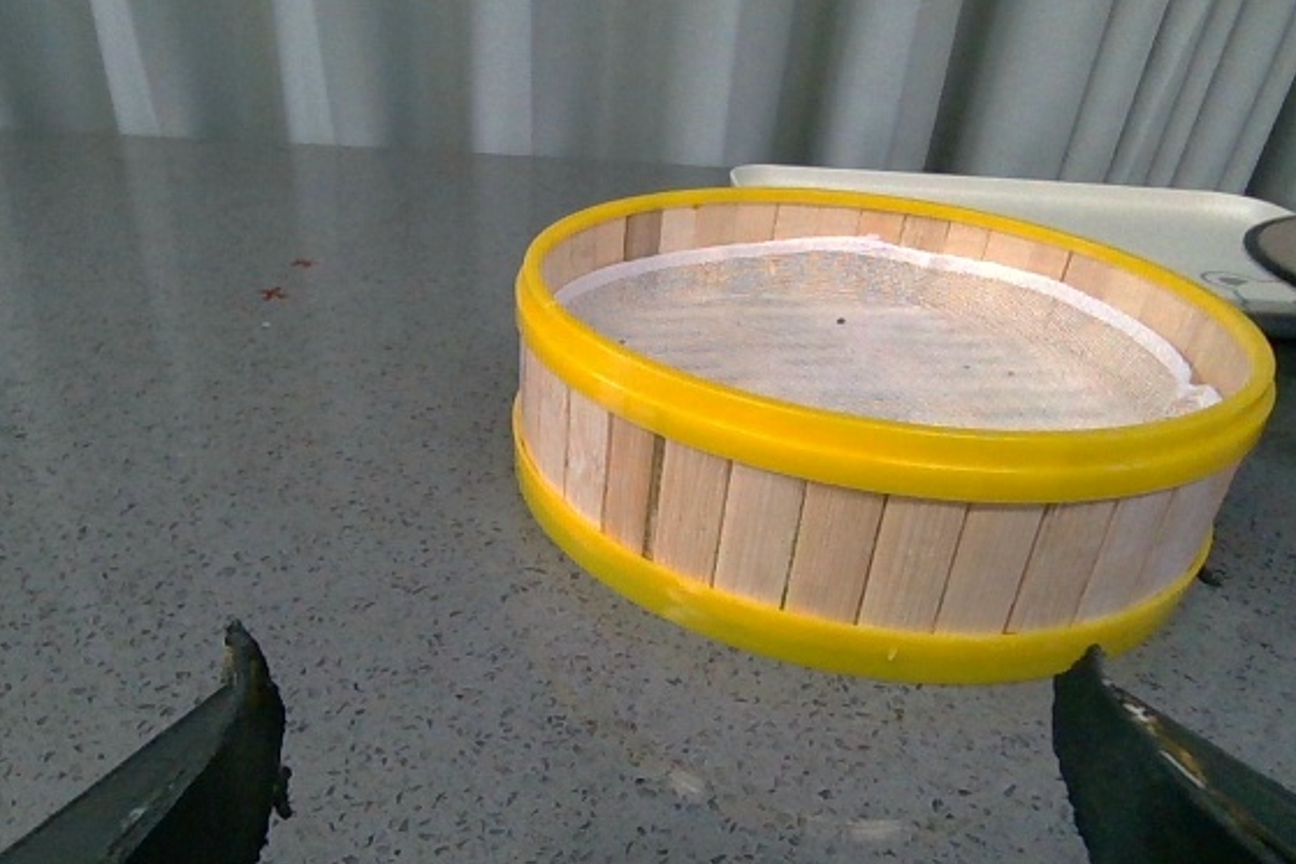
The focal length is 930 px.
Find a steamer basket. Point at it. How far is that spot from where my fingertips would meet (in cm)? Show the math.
Where the fingertips would meet: at (657, 701), depth: about 10.2 cm
Steamer basket: at (914, 550), depth: about 20.6 cm
Forward = object depth - fingertip depth = 20.6 - 10.2 = 10.4 cm
Right of the fingertips: about 6.6 cm
Down from the fingertips: about -1.2 cm
Distance = sqrt(forward^2 + right^2 + down^2) = sqrt(10.4^2 + 6.6^2 + (-1.2)^2) = 12.4 cm
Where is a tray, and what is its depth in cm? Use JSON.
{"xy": [1183, 228], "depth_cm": 63.2}
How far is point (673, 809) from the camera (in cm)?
18.7
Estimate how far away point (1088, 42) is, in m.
0.660
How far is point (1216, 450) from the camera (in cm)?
20.9
